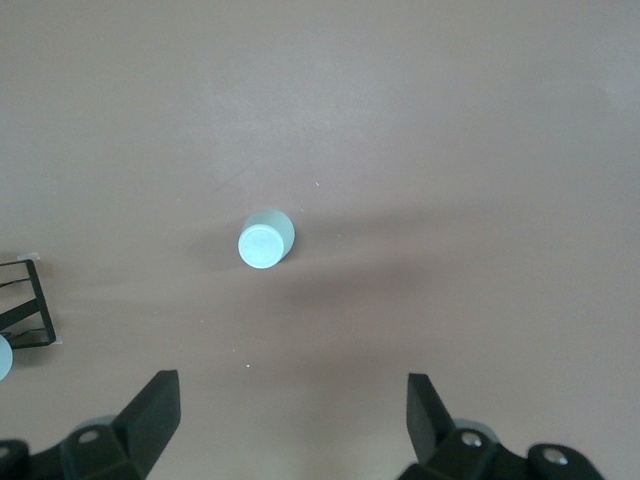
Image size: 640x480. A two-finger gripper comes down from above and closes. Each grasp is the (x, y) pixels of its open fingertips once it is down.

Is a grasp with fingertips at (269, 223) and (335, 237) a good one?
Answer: No

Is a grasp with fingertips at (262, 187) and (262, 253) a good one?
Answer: No

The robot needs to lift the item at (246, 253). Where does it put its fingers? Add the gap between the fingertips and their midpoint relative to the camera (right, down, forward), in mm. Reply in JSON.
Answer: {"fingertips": [[240, 222], [291, 254]], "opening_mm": 78, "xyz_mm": [-73, -4, 506]}

